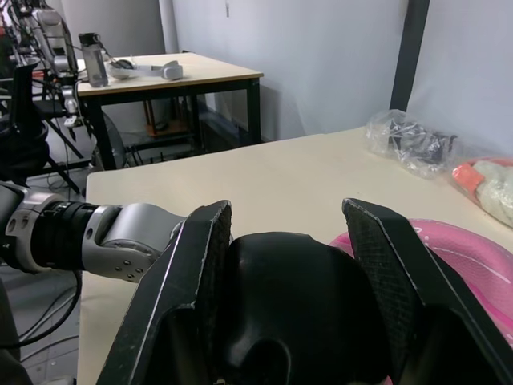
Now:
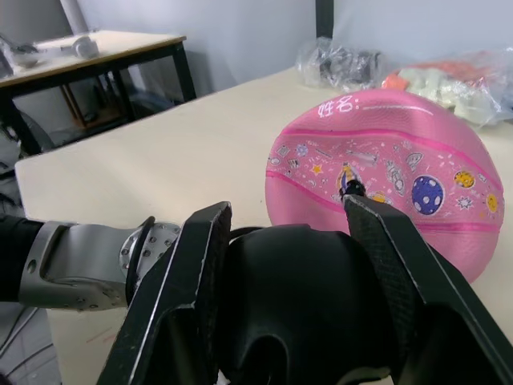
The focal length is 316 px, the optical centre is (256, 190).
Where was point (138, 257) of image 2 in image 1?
hidden
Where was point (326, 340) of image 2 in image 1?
on the gripper
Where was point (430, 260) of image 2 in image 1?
on the gripper
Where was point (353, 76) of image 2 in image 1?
[422, 156]
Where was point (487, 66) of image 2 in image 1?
out of view
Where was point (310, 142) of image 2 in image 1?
hidden
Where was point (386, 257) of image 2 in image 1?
on the gripper
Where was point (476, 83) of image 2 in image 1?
out of view
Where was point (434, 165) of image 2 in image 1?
hidden
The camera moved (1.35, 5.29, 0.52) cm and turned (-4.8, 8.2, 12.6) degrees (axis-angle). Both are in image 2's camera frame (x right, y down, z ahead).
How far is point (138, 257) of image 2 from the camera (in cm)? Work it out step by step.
Match in image 1: hidden, so can't triangulate
Depth by eye ≈ 20.6 cm
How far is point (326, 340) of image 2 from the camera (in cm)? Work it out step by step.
Match in image 1: it moves with the camera, so can't triangulate
Depth by eye ≈ 6.2 cm
